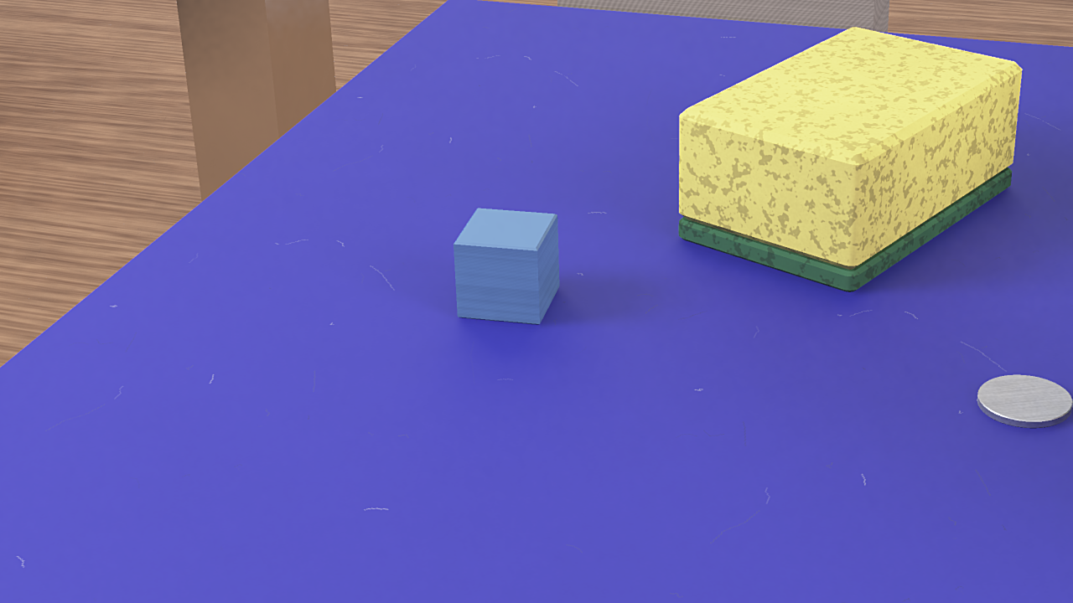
[request] Report the depth value at the cube at column 506, row 265. Tell me briefly.
[reply] Depth: 44.7 centimetres.
[request] Estimate the distance between the camera and the coin at column 1024, row 401. Tell me briefly.
[reply] Roughly 40.9 centimetres.
[request] How far is the sponge at column 847, row 155 located from the coin at column 1024, row 401? Tell me briefly.
[reply] About 7.9 centimetres apart.
